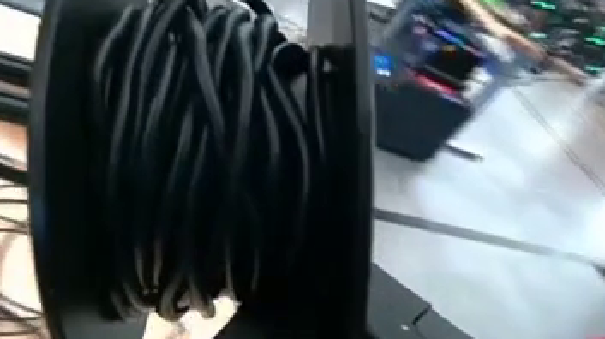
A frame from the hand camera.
**Question:** Is it the black spool at (201, 158) or the point at (527, 324) that's farther from the camera? Answer in a sentence.
**Answer:** Depth comparison of the black spool at (201, 158) and the point at (527, 324): the farther is the point at (527, 324).

**Question:** How far is the point at (552, 197) from the black spool at (201, 158)? (in metres) Answer in a sentence.
**Answer:** The real-world distance between the point at (552, 197) and the black spool at (201, 158) is approximately 3.94 metres.

**Question:** Which one is deeper in the image, the point at (499, 274) or the point at (269, 47)? Answer in a sentence.
**Answer:** Between the point at (269, 47) and the point at (499, 274), the more distant from the lens is the point at (499, 274).

**Question:** From where this photo was taken, how far away is the point at (552, 197)? (in metres) Answer in a sentence.
**Answer:** The distance from the camera to the point at (552, 197) is 3.68 metres.

